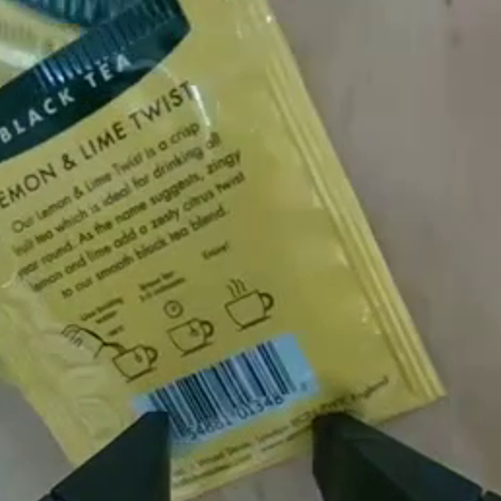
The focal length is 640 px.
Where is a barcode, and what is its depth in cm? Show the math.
Location: (233, 389)
Edges: (169, 418), (307, 362)
Size in the image = sqrt((307 - 169)**2 + (418 - 362)**2) = 149 px
Real size ~ 2.4 cm
Depth = focal length * real size / size in the image = 640 * 2.4 / 149 = 10.3 cm
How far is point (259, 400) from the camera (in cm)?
10.1
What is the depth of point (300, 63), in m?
0.10
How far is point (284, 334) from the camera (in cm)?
9.8
